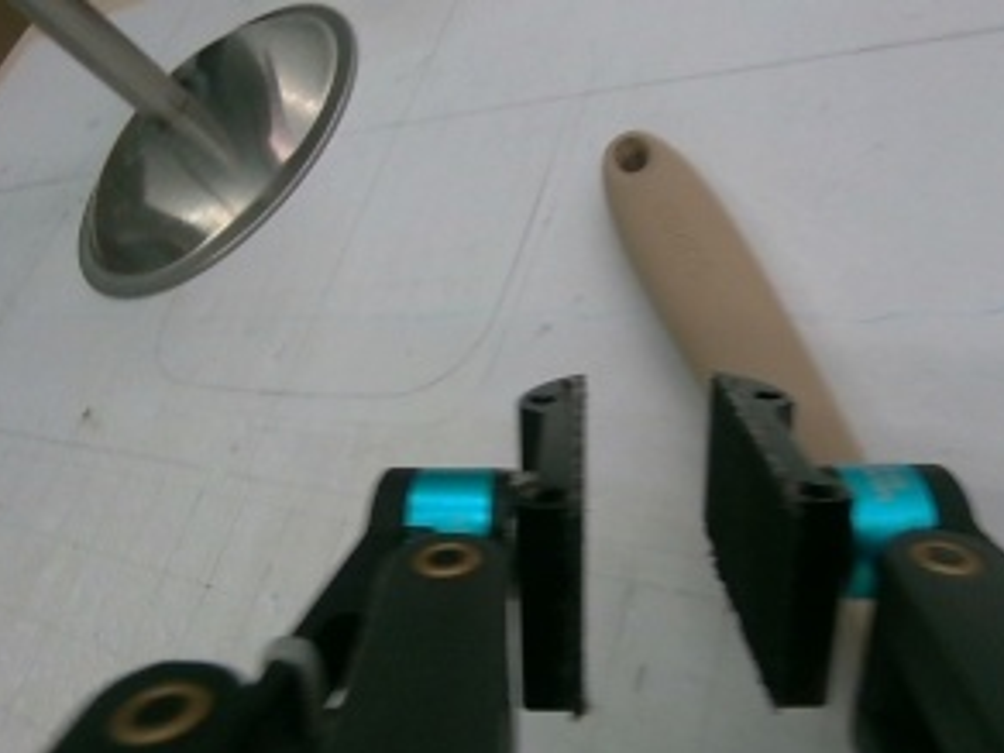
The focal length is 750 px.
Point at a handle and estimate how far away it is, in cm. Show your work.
Position in the image: (689, 252)
Edge pixels: (676, 335), (768, 282)
Size in pixels = √((768 - 676)² + (335 - 282)²) = 106 px
Real size ≈ 2.1 cm
Distance = focal length · real size / size in pixels = 750 · 2.1 / 106 = 14.9 cm
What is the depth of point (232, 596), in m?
0.190
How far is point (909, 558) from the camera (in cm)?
6.9
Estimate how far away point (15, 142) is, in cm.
41.5
